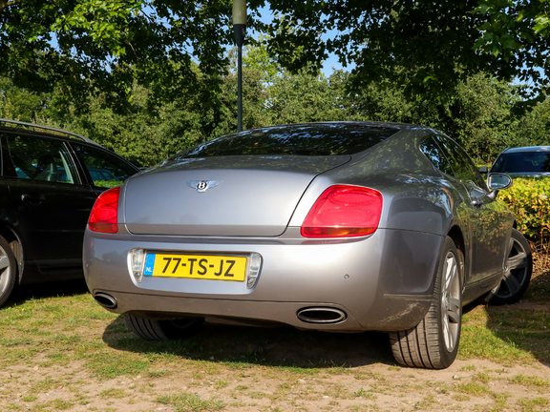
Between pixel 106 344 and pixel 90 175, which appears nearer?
pixel 106 344

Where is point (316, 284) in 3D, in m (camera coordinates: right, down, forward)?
(0.20, 0.38, 2.87)

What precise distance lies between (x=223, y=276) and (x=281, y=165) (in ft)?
2.19

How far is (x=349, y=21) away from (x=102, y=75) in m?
7.38

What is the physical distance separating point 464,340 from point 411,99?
8.86 metres

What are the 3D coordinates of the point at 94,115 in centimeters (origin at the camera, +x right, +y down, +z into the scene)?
(-1410, -703, 4645)

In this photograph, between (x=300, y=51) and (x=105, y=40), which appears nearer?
(x=105, y=40)

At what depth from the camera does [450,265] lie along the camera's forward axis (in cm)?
364

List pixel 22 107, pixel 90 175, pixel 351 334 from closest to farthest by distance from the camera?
pixel 351 334 < pixel 90 175 < pixel 22 107

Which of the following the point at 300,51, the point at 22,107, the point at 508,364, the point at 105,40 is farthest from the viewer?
the point at 22,107

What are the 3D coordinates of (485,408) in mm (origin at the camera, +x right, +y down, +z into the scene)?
(1024, 987, 2915)

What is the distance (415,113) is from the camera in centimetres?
3541

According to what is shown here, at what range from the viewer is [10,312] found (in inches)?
203

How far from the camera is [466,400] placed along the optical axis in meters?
3.03

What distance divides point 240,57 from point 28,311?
245 inches

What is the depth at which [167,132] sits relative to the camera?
1624 inches

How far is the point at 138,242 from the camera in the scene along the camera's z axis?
326cm

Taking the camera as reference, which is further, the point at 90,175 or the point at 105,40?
the point at 105,40

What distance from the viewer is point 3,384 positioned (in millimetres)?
3240

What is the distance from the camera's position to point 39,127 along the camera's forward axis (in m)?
6.03

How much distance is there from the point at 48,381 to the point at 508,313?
3.82 m

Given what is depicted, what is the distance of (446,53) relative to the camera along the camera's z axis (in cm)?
1171

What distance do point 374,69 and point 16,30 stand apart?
8.00 meters
